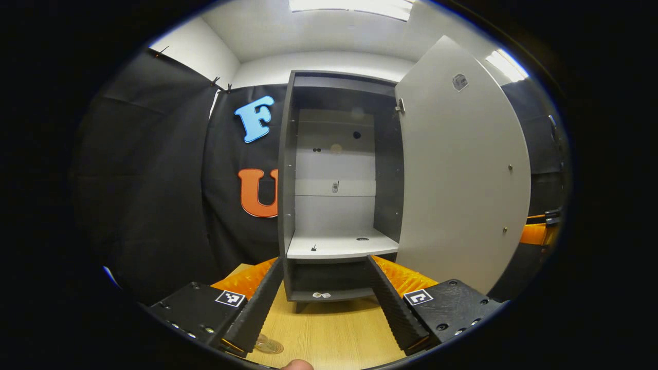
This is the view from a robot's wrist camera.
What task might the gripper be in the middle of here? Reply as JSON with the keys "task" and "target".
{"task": "possibly opening, closing or reaching into the furniture", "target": "cabinet"}
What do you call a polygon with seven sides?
A heptagon
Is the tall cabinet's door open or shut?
The cabinet's door is wide open.
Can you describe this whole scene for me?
A fisheye view shows a tall grey cabinet with a pale interior standing on a light wood-coloured surface, with a black two-jawed gripper in front of it. Dark cloth hangs around the area, with a blue letter F and a red-orange letter U on it to the left. White walls and bright ceiling lights are visible above.
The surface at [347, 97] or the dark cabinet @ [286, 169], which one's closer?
The dark cabinet @ [286, 169].
